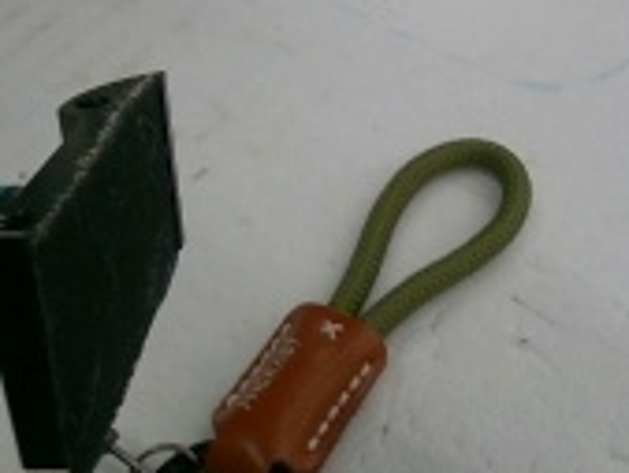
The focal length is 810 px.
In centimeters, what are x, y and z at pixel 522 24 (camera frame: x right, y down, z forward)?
(6.3, -6.4, 23.7)

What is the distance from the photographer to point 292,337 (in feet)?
0.55

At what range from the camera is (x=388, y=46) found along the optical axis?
23.3 cm

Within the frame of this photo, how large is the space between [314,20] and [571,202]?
95 mm

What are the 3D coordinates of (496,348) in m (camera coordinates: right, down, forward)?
(0.040, 0.024, 0.176)

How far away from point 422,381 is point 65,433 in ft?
0.34

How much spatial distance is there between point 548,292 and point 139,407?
0.303 ft

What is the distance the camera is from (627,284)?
18.4 cm

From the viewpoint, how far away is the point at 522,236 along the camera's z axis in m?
0.19

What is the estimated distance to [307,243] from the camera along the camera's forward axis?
19.3cm

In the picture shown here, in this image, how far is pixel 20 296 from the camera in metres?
0.07

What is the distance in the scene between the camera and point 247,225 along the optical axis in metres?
0.20

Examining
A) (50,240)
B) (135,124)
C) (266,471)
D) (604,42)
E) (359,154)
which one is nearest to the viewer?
(50,240)

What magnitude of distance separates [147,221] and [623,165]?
145 mm

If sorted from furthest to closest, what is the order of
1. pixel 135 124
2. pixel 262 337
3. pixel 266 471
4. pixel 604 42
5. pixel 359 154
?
pixel 604 42 → pixel 359 154 → pixel 262 337 → pixel 266 471 → pixel 135 124

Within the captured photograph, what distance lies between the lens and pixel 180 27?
9.44 inches

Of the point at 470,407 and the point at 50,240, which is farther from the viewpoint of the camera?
the point at 470,407

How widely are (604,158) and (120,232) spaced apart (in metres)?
0.15

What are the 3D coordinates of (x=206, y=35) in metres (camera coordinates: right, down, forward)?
(-0.031, -0.059, 0.237)

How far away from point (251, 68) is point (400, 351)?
9.6cm

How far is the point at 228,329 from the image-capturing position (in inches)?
7.11

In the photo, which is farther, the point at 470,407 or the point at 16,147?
the point at 16,147

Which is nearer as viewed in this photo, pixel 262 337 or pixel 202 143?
pixel 262 337
